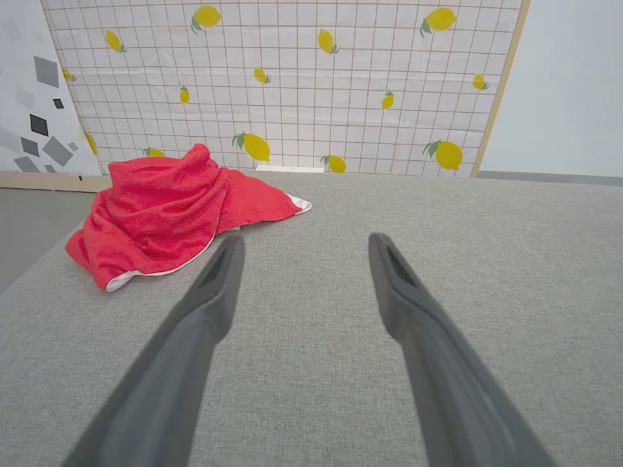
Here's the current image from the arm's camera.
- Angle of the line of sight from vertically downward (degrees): 50
